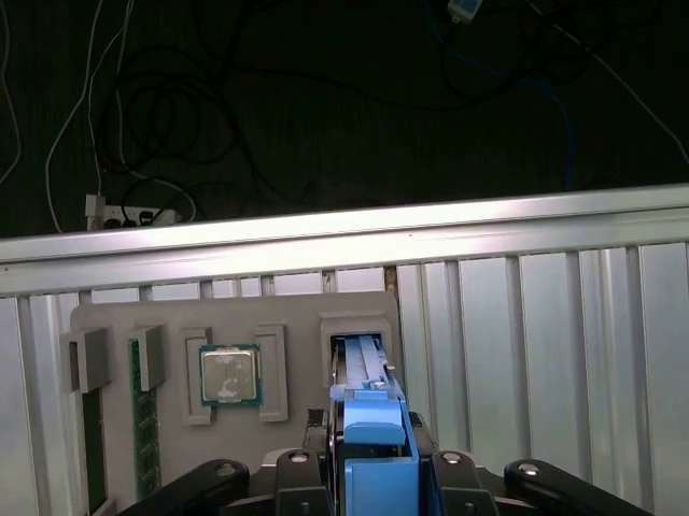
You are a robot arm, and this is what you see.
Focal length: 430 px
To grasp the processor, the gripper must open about 3.7 centimeters.
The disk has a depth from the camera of 18.8 centimeters.
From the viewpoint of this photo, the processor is 25.8 centimeters away.
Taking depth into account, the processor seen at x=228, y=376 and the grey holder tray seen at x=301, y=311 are 5.9 centimeters apart.
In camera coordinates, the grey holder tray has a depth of 27.0 centimeters.
